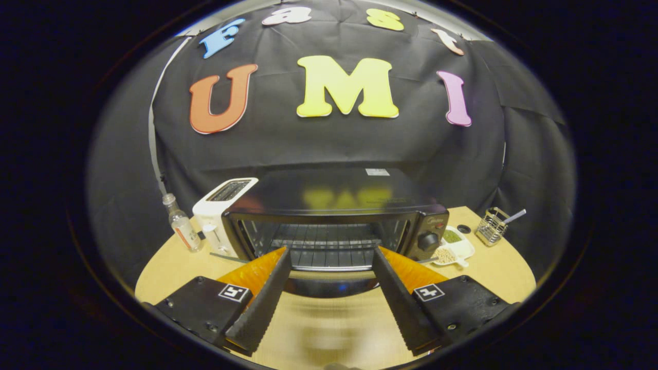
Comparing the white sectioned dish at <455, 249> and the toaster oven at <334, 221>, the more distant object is the white sectioned dish.
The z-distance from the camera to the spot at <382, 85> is 461 millimeters.
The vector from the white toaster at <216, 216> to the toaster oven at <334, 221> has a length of 239 millimeters.
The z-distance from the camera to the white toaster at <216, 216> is 260 millimeters.
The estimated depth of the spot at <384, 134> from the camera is 521 millimeters.
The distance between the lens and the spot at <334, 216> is 200 millimeters.
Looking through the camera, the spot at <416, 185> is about 285 millimeters away.
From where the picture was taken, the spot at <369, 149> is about 533 millimeters away.
